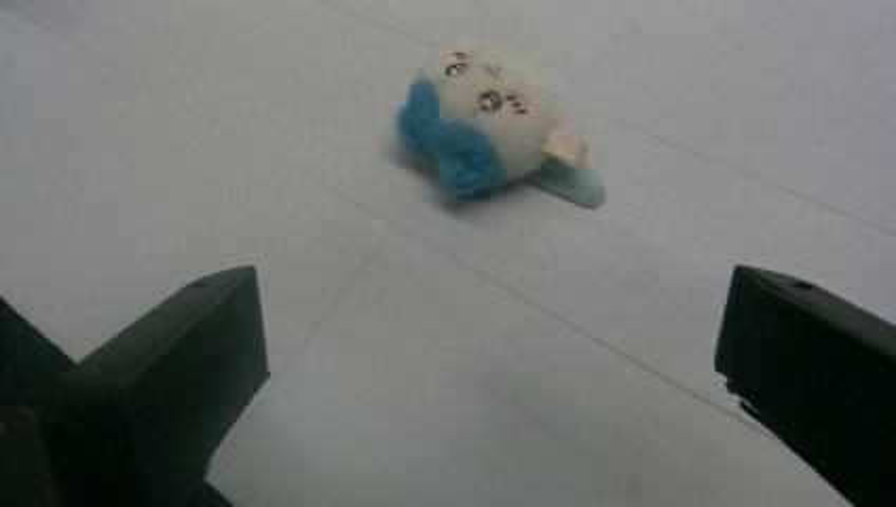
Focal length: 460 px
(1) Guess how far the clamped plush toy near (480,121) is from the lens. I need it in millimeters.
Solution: The range from the camera to the clamped plush toy near (480,121) is 165 mm.
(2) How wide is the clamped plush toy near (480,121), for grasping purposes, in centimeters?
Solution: The clamped plush toy near (480,121) is roughly 7.2 cm across.
